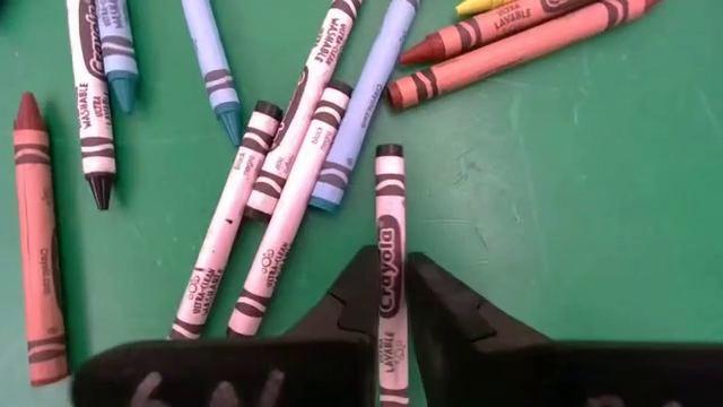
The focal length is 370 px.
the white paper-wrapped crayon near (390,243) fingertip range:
0.8 cm.
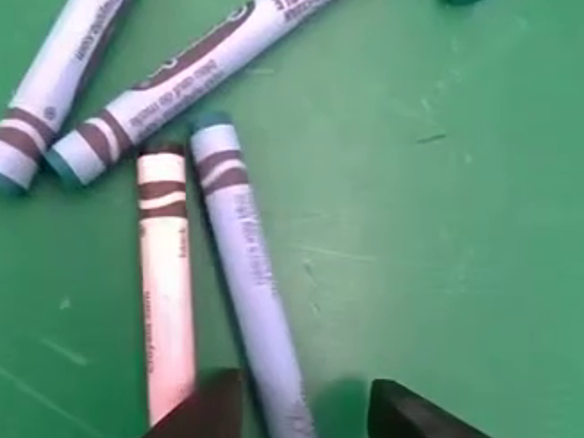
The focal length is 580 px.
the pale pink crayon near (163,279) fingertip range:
3.5 cm.
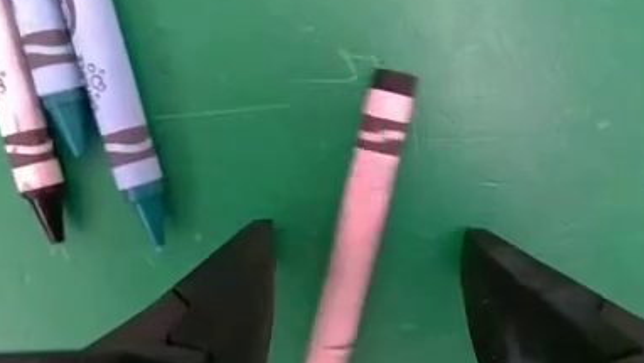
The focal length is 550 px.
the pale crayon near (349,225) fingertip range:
0.8 cm.
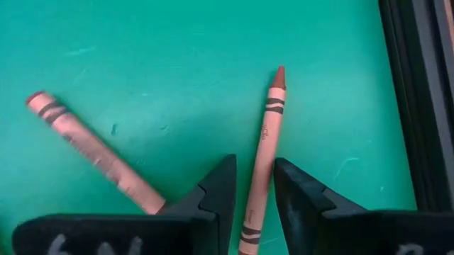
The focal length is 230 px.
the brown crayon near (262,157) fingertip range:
1.1 cm.
